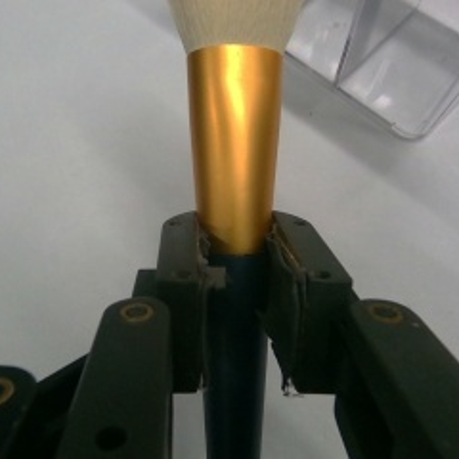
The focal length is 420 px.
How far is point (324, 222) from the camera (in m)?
0.166
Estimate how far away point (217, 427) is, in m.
0.099
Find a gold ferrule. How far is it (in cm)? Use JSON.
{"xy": [236, 71], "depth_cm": 8.0}
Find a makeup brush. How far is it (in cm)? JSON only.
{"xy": [236, 31], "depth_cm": 7.9}
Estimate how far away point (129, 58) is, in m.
0.203
